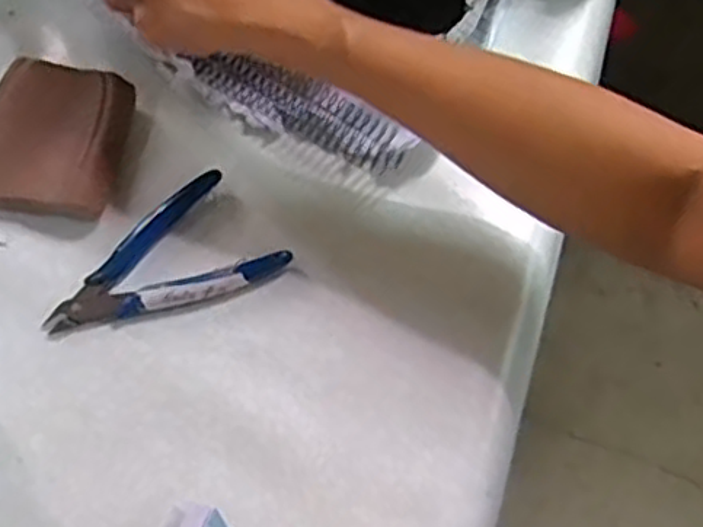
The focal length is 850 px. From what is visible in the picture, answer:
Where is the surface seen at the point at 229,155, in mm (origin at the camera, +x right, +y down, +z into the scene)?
(-70, -63, 496)

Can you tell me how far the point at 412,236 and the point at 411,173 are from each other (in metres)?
0.040

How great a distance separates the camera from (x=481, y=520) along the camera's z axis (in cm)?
40.5

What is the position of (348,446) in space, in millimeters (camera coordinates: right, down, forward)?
(-1, 89, 416)

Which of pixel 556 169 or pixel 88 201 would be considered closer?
pixel 556 169

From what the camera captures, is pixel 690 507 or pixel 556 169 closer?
pixel 556 169

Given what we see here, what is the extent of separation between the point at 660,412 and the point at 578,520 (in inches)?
8.08

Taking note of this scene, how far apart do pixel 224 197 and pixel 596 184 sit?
0.208 m

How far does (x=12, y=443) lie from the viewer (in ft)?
1.383

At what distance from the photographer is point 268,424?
0.420 metres

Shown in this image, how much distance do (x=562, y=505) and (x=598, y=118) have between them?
101.6 cm

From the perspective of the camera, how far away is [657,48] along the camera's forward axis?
145.5 cm

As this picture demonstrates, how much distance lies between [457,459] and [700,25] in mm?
1221

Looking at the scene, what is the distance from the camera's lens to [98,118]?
48.3cm

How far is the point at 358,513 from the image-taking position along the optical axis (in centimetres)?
40.0

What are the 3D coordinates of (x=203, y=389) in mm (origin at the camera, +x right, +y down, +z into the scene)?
(-74, 63, 430)

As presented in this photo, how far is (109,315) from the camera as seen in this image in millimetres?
450

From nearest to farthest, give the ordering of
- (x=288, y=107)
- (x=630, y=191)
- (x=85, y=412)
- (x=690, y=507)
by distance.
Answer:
(x=630, y=191)
(x=85, y=412)
(x=288, y=107)
(x=690, y=507)

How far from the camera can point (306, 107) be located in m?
0.495

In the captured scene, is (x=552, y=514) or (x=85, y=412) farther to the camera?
(x=552, y=514)

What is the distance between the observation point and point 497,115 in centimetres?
39.2

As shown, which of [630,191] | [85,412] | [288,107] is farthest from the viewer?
[288,107]

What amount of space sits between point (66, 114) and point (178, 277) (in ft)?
0.382
